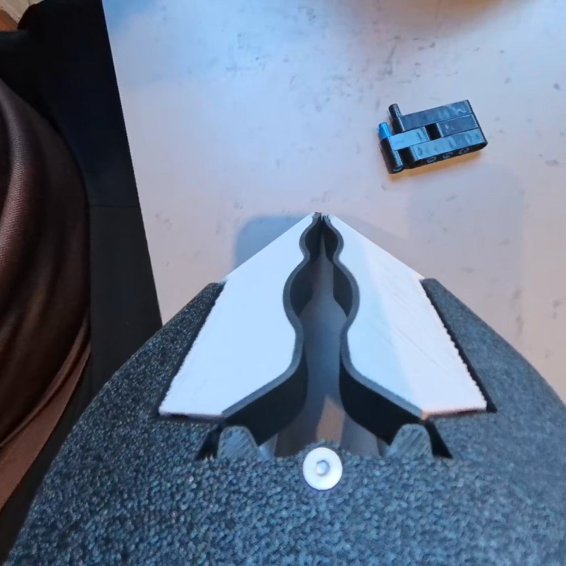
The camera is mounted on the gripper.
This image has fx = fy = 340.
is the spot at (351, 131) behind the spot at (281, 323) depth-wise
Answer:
Yep.
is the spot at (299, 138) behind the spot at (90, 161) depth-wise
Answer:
Nope.
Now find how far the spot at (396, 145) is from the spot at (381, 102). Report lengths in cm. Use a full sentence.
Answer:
The vector from the spot at (381, 102) to the spot at (396, 145) has a length of 3.0 cm.
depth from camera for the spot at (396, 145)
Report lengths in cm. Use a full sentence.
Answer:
The spot at (396, 145) has a depth from the camera of 14.4 cm.
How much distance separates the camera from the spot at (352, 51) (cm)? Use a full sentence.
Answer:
The distance from the camera to the spot at (352, 51) comes out to 16.2 cm.
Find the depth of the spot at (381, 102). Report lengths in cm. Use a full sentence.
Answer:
The range from the camera to the spot at (381, 102) is 15.6 cm.
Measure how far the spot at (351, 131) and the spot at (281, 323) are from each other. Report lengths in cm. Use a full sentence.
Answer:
The real-world distance between the spot at (351, 131) and the spot at (281, 323) is approximately 11.5 cm.
